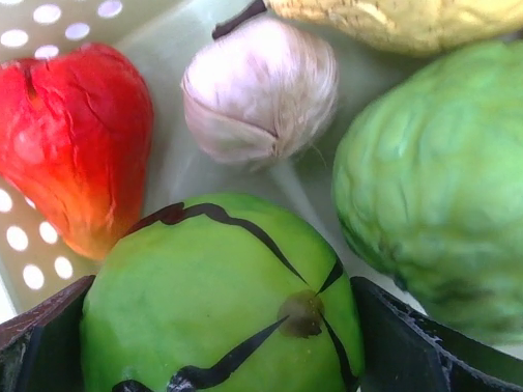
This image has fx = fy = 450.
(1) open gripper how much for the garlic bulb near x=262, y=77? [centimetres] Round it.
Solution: approx. 5 cm
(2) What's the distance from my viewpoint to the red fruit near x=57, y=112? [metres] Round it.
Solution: approx. 0.13 m
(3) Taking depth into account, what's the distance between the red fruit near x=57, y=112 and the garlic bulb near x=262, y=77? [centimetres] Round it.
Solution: approx. 6 cm
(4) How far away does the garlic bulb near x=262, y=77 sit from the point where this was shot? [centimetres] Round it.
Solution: approx. 12 cm
